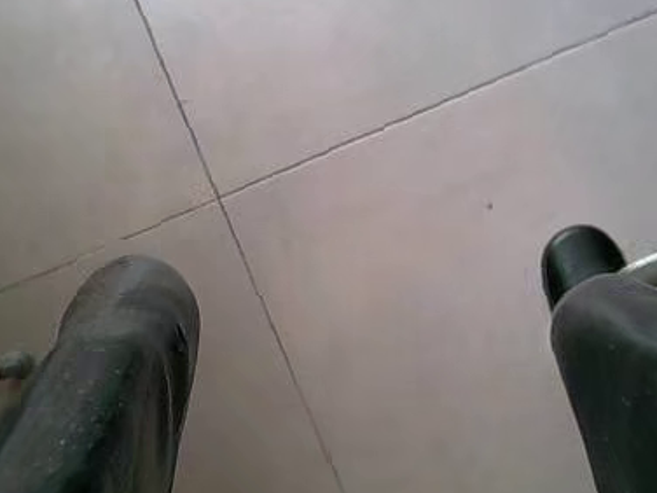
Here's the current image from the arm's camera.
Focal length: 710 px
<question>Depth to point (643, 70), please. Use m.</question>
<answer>0.610m</answer>
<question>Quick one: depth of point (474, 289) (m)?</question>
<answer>0.648m</answer>
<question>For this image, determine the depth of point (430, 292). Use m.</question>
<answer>0.654m</answer>
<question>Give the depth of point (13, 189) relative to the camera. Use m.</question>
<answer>0.699m</answer>
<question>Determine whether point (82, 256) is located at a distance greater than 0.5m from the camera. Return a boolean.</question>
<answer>True</answer>
